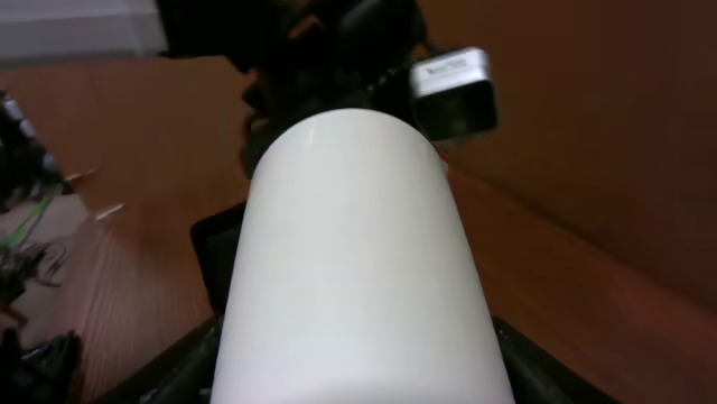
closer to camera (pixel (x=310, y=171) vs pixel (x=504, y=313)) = pixel (x=310, y=171)
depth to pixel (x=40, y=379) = 0.457 meters
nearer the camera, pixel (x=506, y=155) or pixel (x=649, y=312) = pixel (x=649, y=312)
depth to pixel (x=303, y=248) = 0.075 meters
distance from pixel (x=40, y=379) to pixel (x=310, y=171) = 0.582 meters
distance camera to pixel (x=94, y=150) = 0.825 meters
